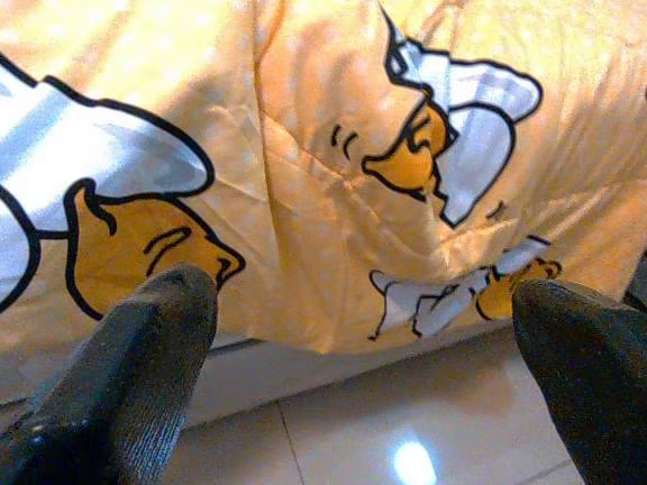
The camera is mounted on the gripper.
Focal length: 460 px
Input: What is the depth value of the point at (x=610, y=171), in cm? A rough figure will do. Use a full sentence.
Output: The camera sees the point at (x=610, y=171) at a depth of 53 centimetres.
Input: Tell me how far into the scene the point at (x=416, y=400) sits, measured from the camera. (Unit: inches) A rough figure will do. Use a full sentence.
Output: The distance between the lens and the point at (x=416, y=400) is 32 inches.
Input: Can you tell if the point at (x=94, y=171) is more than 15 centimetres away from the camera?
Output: Yes.
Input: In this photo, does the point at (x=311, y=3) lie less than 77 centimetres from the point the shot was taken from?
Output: Yes.
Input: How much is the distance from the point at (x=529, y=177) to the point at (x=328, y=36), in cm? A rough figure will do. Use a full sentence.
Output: The segment joining the point at (x=529, y=177) and the point at (x=328, y=36) has a length of 26 centimetres.
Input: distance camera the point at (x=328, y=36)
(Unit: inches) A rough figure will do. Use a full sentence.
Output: The distance between the lens and the point at (x=328, y=36) is 13 inches.
